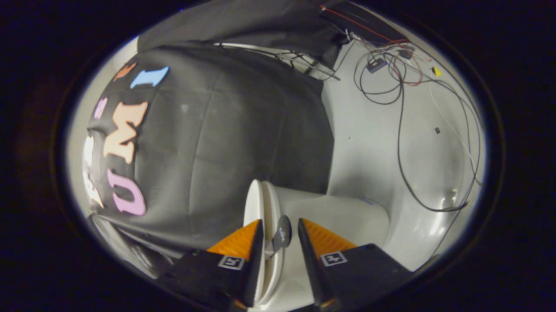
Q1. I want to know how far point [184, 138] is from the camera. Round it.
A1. About 18 inches

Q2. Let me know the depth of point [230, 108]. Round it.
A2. About 19 inches

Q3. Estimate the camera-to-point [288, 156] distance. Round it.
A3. About 22 inches

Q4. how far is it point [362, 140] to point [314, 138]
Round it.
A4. About 8 inches

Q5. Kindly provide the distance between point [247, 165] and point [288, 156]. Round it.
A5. About 6 inches

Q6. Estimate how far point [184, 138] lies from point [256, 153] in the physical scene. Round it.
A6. About 12 inches

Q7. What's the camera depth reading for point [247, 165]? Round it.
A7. About 20 inches

